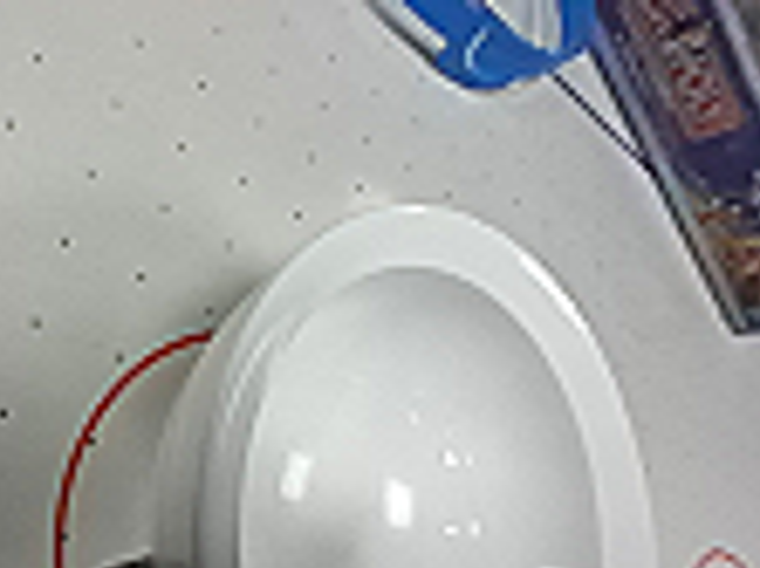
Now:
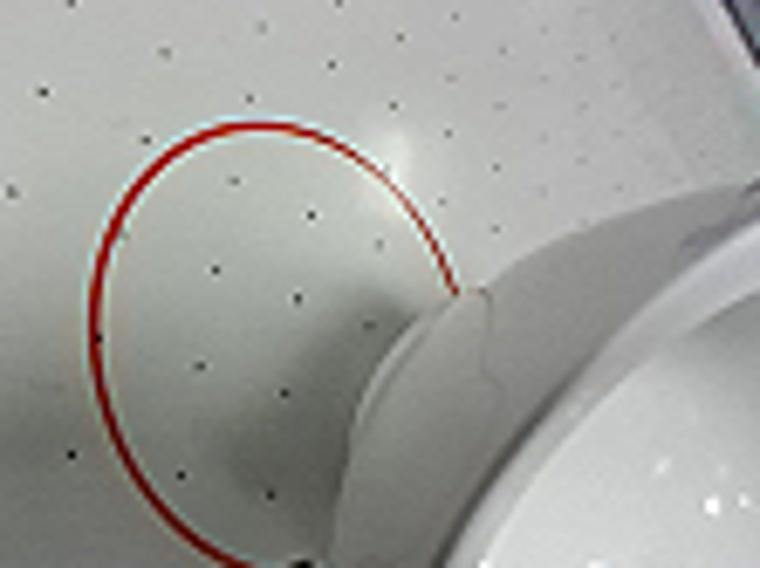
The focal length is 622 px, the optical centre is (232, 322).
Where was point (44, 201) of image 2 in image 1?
[27, 421]
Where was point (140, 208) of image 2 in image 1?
[109, 421]
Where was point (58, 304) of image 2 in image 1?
[29, 512]
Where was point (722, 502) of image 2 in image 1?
out of view
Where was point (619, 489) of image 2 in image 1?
out of view
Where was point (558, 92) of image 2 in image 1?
hidden
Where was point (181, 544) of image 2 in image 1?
out of view
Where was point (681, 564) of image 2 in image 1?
out of view
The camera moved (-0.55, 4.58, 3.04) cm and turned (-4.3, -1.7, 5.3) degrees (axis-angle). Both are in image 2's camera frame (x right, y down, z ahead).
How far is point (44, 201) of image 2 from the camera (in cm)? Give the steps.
Match in image 1: (27, 421)
Lens distortion: small
With the camera's turn undone = (27, 421) rotated by (4.3, 1.7, -5.3) degrees = (57, 390)
Disparity in y = 390 − 201 = 189 px
Pixels from centre = 390 − 322 = 68 px
Depth = (focal length × move down − pixels from centre × move ahead) / disparity = (622 × 4.58 − 68 × 3.04) / 189 = (2848.76 − 206.72) / 189 = 2642.04 / 189 = 14.0 cm
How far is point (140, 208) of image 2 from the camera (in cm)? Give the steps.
Match in image 1: (109, 421)
Lens distortion: small
With the camera's turn undone = (109, 421) rotated by (4.3, 1.7, -5.3) degrees = (137, 383)
Disparity in y = 383 − 208 = 175 px
Pixels from centre = 383 − 322 = 61 px
Depth = (focal length × move down − pixels from centre × move ahead) / disparity = (622 × 4.58 − 61 × 3.04) / 175 = (2848.76 − 185.44) / 175 = 2663.32 / 175 = 15.2 cm
